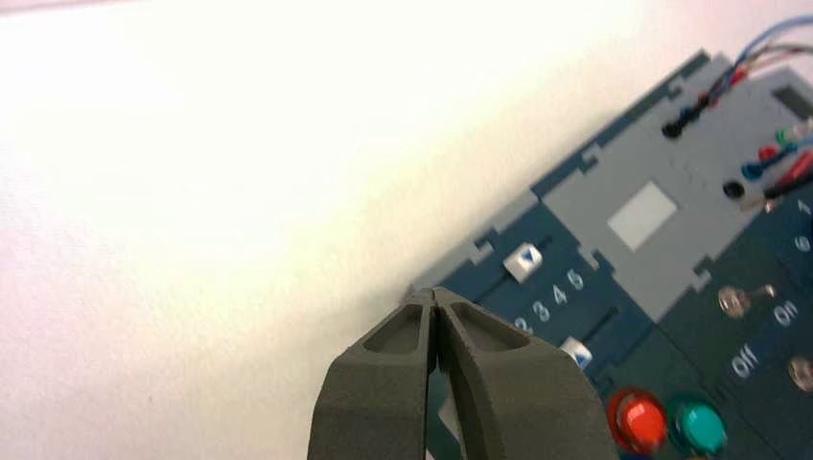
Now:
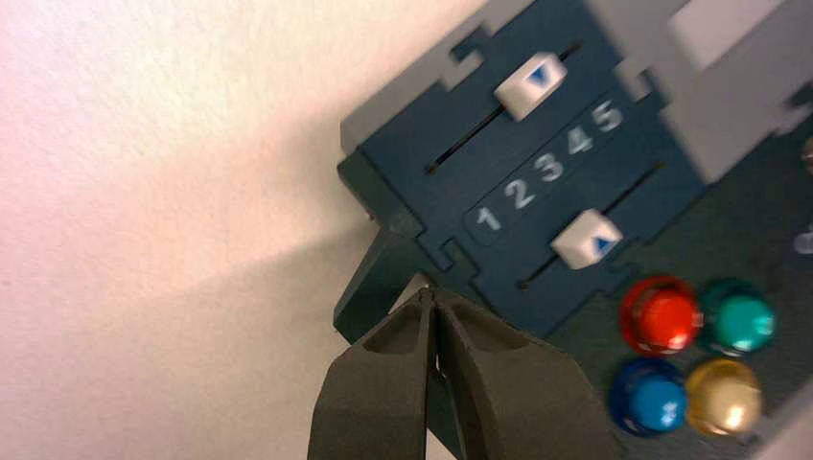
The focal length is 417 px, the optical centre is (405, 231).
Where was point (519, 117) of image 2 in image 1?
[520, 280]
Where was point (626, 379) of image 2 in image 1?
out of view
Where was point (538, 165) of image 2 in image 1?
[535, 308]
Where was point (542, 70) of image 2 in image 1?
[528, 252]
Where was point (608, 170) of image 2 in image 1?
[581, 312]
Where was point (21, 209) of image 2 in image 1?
[174, 343]
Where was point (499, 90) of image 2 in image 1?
[505, 263]
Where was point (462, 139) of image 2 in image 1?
[484, 293]
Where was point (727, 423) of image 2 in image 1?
out of view
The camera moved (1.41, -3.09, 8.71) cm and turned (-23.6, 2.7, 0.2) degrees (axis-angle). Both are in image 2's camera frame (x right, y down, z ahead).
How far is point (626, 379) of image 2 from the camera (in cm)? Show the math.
Same point in image 1: out of view, so can't triangulate
Depth by eye ≈ 16.2 cm
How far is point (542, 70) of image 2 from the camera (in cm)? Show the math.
Same point in image 1: (528, 252)
Lens distortion: small
Corrected for the turn = (528, 252) rotated by (23.6, -2.7, -0.2) degrees = (514, 74)
Parallax in x = 514 - 542 = -28 px
Pixels from centre = 514 - 405 = 109 px
Depth = (focal length · move right - pixels from centre · move ahead) / parallax = (417 · 1.41 - 109 · 8.71) / (-28) = (587.97 - 949.39) / (-28) = -361.42 / (-28) = 12.9 cm
